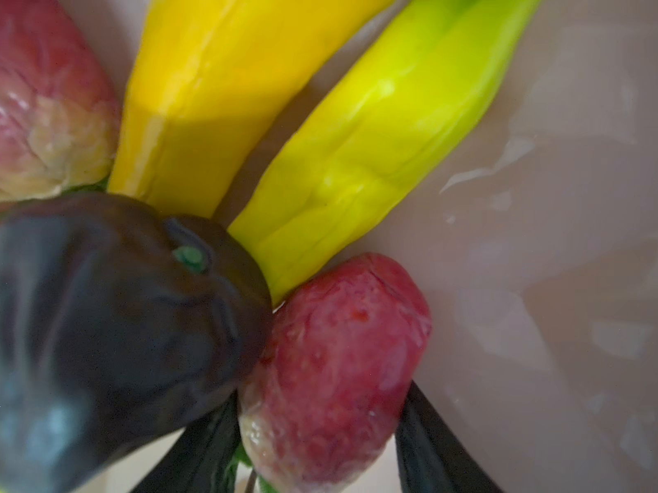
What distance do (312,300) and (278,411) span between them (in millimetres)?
29

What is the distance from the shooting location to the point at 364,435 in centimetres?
7.5

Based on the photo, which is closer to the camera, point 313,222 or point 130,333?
point 130,333

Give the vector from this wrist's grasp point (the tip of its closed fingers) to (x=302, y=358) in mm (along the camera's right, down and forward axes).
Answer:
(-2, -19, -22)

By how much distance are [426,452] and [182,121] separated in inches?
3.54

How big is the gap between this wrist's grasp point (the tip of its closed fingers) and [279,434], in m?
0.022

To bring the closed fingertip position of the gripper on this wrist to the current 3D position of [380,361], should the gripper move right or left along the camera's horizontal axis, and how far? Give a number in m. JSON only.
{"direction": "right", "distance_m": 0.018}

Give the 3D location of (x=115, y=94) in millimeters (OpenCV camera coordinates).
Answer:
(-65, -43, 79)

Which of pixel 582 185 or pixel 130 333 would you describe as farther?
pixel 582 185

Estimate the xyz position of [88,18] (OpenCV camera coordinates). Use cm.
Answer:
(-6.9, -6.1, 7.4)

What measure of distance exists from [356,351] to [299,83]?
63 mm

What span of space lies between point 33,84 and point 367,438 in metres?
0.114

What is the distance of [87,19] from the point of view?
74 millimetres

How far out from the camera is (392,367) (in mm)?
75

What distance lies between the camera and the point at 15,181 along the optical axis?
6.6 cm

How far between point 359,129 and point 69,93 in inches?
2.83

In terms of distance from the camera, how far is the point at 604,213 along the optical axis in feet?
0.227

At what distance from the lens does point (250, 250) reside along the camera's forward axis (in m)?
0.073

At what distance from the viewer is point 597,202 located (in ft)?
0.226

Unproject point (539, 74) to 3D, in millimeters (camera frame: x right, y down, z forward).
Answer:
(47, -36, 63)

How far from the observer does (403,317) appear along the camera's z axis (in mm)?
76

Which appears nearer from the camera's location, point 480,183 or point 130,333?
point 130,333

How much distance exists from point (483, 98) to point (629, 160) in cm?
4.0

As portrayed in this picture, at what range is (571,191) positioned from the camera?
69 mm
